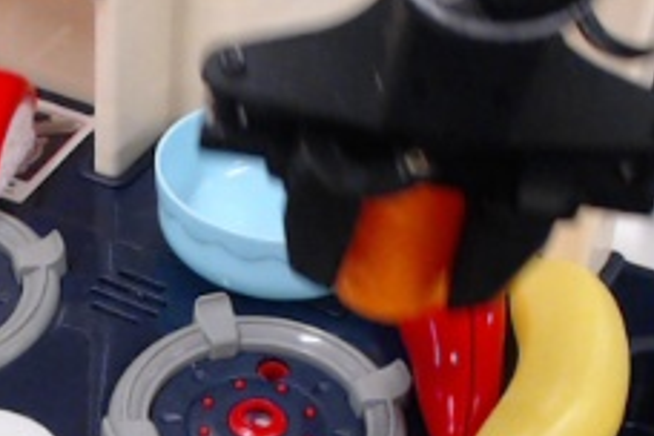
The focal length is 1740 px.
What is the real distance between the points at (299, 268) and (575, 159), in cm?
6.9
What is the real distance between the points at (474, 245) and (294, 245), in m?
0.044
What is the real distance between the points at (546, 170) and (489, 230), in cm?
2.2
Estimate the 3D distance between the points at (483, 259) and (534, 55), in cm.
6.8
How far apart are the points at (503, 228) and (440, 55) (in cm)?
5.5
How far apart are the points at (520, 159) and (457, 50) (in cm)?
5.2
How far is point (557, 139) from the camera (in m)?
0.359
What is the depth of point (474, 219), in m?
0.415
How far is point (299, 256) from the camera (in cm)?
40.4
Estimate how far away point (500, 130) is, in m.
0.354
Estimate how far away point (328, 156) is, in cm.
37.4
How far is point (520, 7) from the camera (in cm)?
31.5
